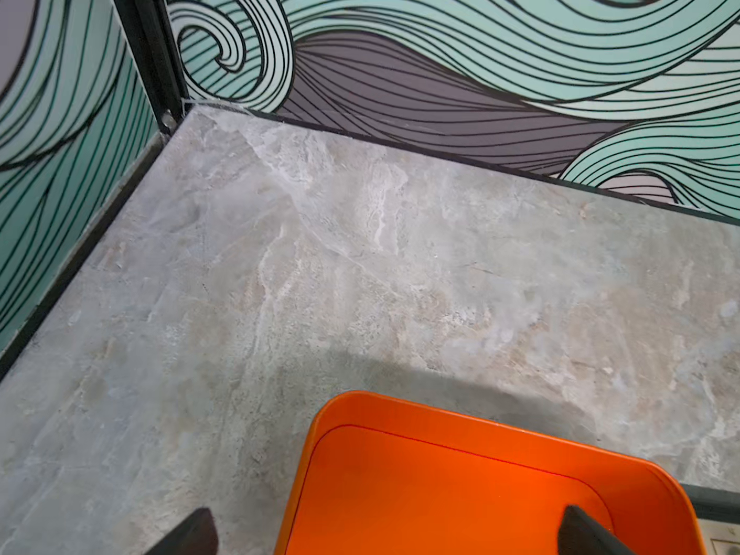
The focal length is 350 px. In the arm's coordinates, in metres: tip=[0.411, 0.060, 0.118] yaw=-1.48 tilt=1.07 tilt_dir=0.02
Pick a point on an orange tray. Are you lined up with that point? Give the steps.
Orange tray: at (435, 540)
Where the gripper would land if it went straight down: (356, 549)
Offset right in the picture ≈ 0.043 m
Offset up in the picture ≈ 0.004 m
Picture right, in the arm's axes = (cos(yaw), sin(yaw)) = (cos(-1.48), sin(-1.48)) = (0.091, -0.996)
Picture up, in the arm's axes = (-sin(yaw), cos(yaw)) = (0.996, 0.091)
Move = offset right × picture right + offset up × picture up = 0.043 × (0.091, -0.996) + 0.004 × (0.996, 0.091) = (0.008, -0.042) m
Goal = tip + move = (0.411, 0.060) + (0.008, -0.042) = (0.419, 0.018) m
Distance to move = √(0.008² + (-0.042)²) = 0.043 m
Lined up (within 0.02 m)? 0.043 ≥ 0.02, so no
